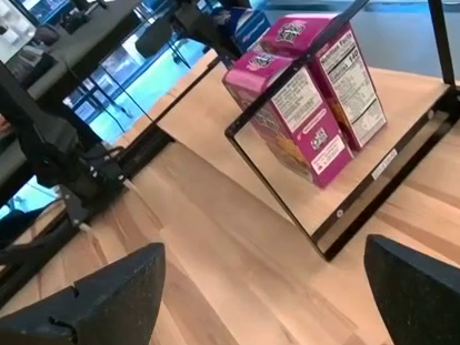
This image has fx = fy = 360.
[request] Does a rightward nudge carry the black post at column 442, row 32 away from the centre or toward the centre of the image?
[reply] Away from the centre
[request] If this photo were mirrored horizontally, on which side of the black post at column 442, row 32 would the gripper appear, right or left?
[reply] Right
